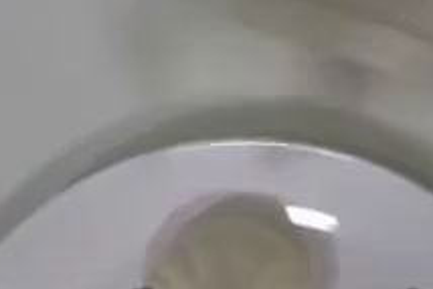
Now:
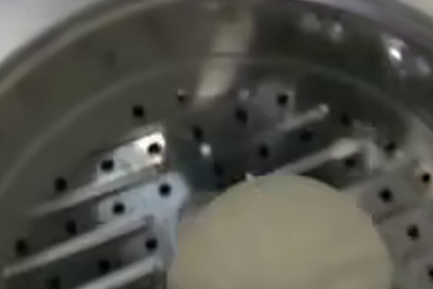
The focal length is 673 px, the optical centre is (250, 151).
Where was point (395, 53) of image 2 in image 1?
out of view
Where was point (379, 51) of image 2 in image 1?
out of view
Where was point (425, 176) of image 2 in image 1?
out of view
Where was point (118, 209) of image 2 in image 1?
out of view
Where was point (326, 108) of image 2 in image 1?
out of view
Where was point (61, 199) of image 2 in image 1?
out of view
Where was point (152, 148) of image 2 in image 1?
out of view
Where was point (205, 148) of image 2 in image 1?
out of view
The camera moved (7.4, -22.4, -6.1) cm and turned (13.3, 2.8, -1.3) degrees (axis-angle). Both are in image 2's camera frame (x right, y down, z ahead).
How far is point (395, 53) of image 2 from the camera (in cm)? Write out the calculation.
Same point in image 1: out of view, so can't triangulate
Estimated depth ≈ 32.4 cm
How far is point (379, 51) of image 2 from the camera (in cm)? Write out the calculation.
Same point in image 1: out of view, so can't triangulate
Estimated depth ≈ 32.8 cm
